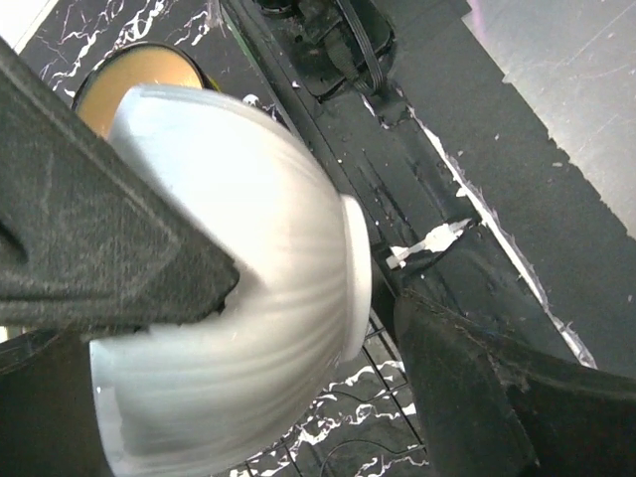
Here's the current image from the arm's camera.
In this photo, does the spot at (333,295) lie less than 0.2m from the point the shot was taken from? -> Yes.
In this photo, does the spot at (74,24) lie less than 0.35m from the point the shot was taken from? -> No.
In this photo, does the spot at (462,419) lie less than 0.2m from the point the shot was taken from? -> Yes.
In this photo, does the spot at (183,291) lie less than 0.04m from the point the shot was taken from? -> No.
In this photo, does the spot at (279,378) lie less than 0.06m from the point the shot was taken from? -> No.
In this photo, does the spot at (505,54) lie less than 0.4m from the point the shot was taken from? -> Yes.
From this vantage point, how far off is the spot at (571,250)? Give it in m. Tell me briefly. -> 0.259m, roughly.
